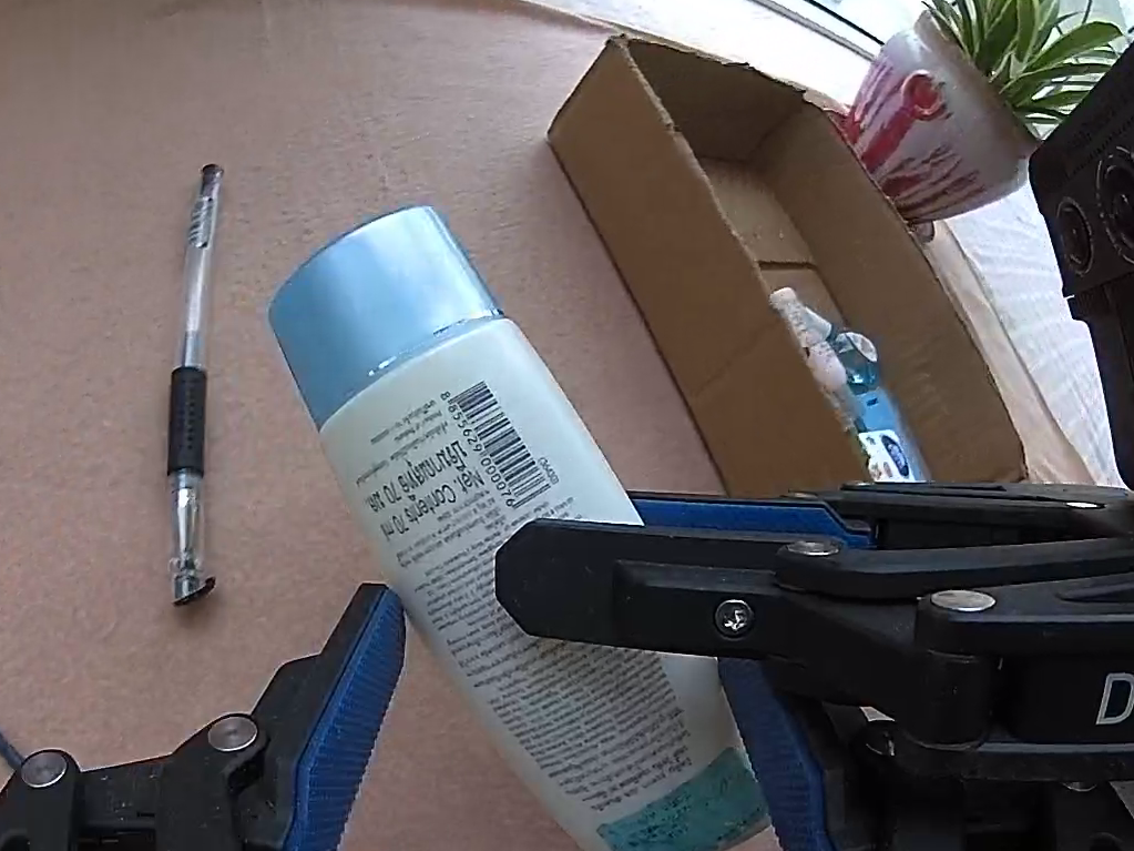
What size is the blue lid @ <381, 292> along its longest edge?
Answer: 1.6 inches
depth from camera for the blue lid @ <381, 292>
Answer: 4.8 inches
